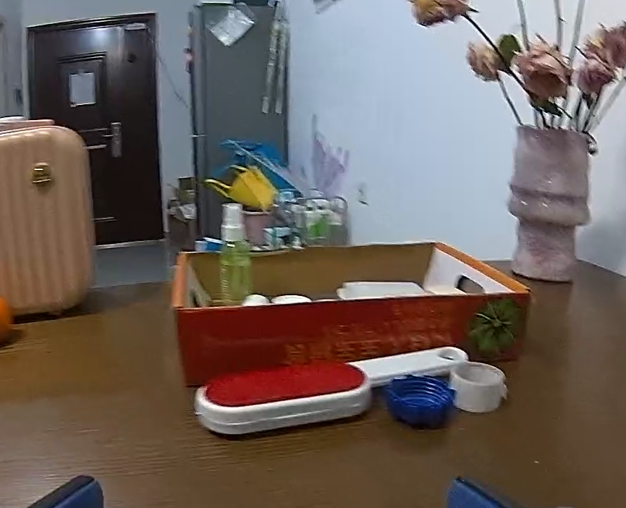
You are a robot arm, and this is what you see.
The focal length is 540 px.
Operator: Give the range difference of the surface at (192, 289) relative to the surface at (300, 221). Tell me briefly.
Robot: Roughly -1.72m.
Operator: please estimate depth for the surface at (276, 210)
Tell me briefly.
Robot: Roughly 2.57m.
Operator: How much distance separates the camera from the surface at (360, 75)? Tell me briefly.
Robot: Somewhere near 2.14m.
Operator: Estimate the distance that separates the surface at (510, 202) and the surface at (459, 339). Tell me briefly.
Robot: roughly 0.43m
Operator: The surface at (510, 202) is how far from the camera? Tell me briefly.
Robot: 0.83m or so.
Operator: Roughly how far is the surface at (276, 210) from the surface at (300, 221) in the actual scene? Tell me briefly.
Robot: About 0.34m.
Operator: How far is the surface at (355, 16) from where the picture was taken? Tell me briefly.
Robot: It's about 2.11m away.
